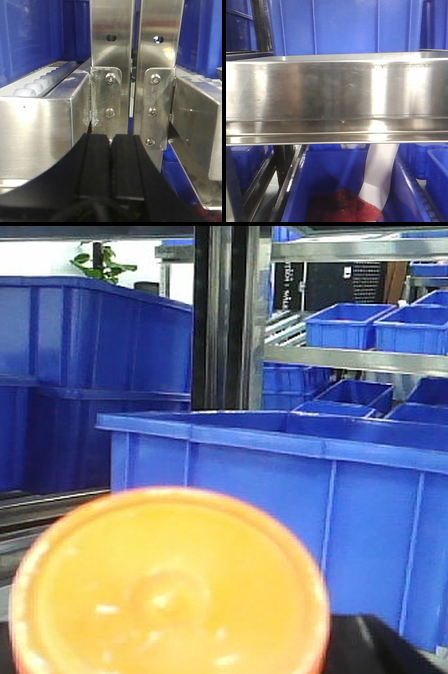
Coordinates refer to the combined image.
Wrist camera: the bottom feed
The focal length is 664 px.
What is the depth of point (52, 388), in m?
0.97
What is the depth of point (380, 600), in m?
0.54
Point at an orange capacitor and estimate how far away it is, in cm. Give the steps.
Position in the image: (171, 599)
Edges: (12, 656), (325, 656)
Apparent span = 325 - 12 = 313 px
Actual span ≈ 4.2 cm
Depth = focal length · actual span / apparent span = 664 · 4.2 / 313 = 8.9 cm
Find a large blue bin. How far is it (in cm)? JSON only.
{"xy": [321, 497], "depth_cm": 54.8}
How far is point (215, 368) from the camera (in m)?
1.06
